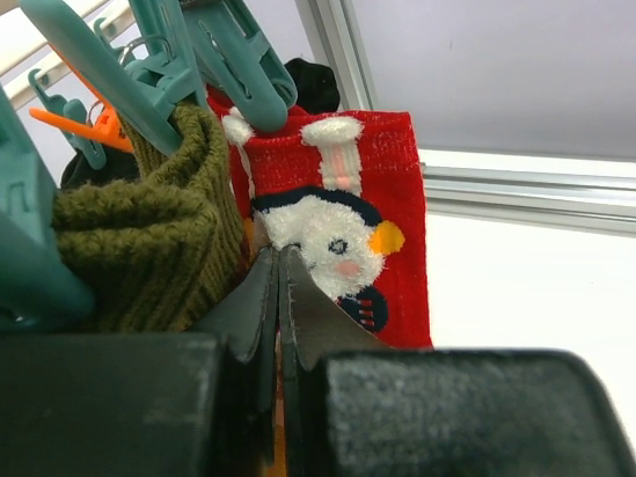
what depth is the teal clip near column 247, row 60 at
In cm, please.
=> around 13.6 centimeters
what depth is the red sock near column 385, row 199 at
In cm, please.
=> around 13.9 centimeters
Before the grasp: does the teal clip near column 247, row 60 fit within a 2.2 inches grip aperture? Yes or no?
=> yes
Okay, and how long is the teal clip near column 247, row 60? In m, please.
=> around 0.041 meters
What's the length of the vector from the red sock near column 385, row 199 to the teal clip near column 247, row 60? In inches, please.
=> around 2.3 inches
